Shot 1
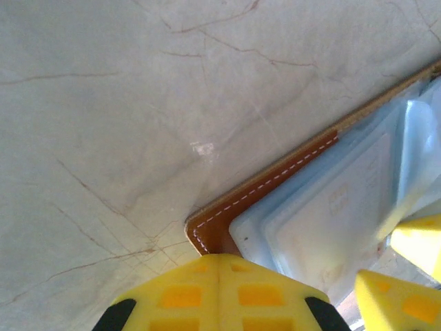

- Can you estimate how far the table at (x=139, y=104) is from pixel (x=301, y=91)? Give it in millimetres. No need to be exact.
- 46 mm.
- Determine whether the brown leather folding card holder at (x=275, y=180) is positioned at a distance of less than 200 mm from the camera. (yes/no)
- Yes.
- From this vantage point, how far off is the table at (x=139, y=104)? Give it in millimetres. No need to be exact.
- 60 mm.
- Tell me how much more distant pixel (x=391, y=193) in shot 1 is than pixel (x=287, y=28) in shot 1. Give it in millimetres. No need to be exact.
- 52 mm.
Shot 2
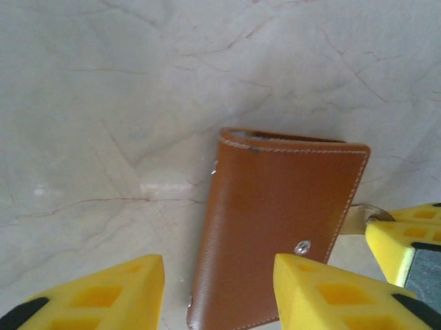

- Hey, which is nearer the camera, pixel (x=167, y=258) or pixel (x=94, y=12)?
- Pixel (x=94, y=12).
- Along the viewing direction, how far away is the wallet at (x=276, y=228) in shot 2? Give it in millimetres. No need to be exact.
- 123 mm.
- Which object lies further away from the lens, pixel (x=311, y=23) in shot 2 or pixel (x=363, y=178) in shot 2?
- Pixel (x=363, y=178) in shot 2.
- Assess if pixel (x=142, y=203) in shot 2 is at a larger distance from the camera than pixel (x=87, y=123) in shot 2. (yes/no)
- Yes.
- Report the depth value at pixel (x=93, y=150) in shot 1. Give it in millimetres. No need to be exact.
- 60 mm.
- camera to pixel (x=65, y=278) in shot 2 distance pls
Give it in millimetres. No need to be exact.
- 115 mm.
